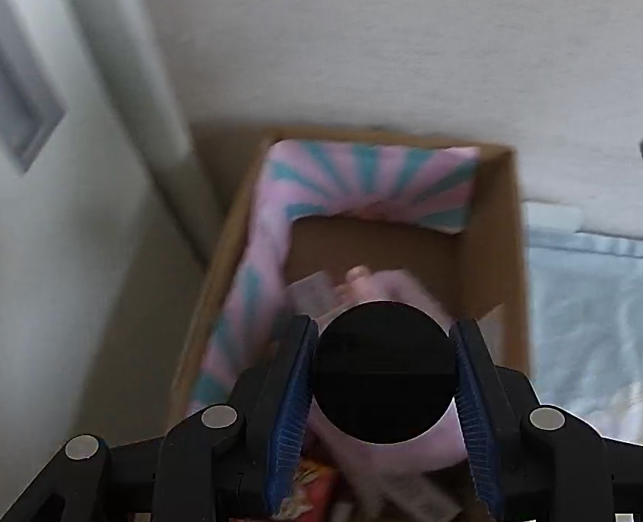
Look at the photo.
Please tell me the depth of the cardboard box at x=498, y=279 as seen from the camera.
A. 51 in
B. 107 in
C. 11 in
D. 24 in
=> C
Please tell me the depth of the point at x=569, y=359 as seen from the camera.
A. 12 in
B. 6 in
=> A
Please tell me the depth of the point at x=375, y=306 as seen from the camera.
A. 10 in
B. 5 in
=> B
Please tell me the depth of the point at x=393, y=124 as seen from the camera.
A. 7 in
B. 4 in
C. 12 in
=> C
